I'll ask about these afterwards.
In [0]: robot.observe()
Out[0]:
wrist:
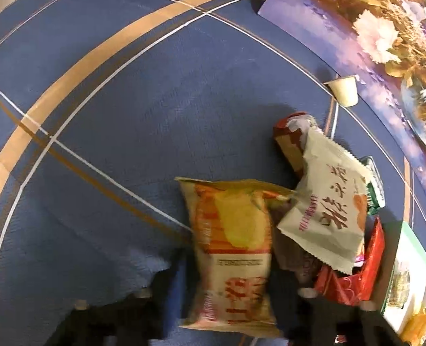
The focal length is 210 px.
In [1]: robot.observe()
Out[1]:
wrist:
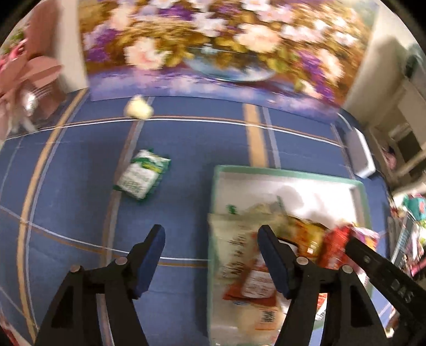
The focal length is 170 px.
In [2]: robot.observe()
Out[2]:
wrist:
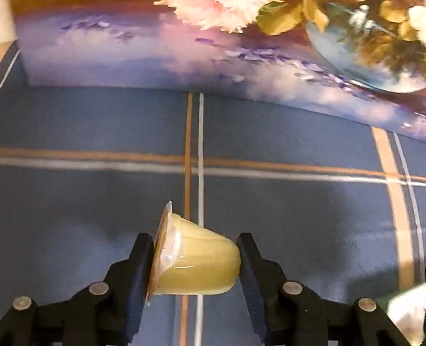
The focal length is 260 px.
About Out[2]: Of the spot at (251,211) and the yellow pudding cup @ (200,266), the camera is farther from the spot at (251,211).
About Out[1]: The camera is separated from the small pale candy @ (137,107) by 0.255 m.
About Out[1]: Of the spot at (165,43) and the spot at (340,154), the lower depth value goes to the spot at (165,43).
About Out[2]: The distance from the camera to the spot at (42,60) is 0.165 m.
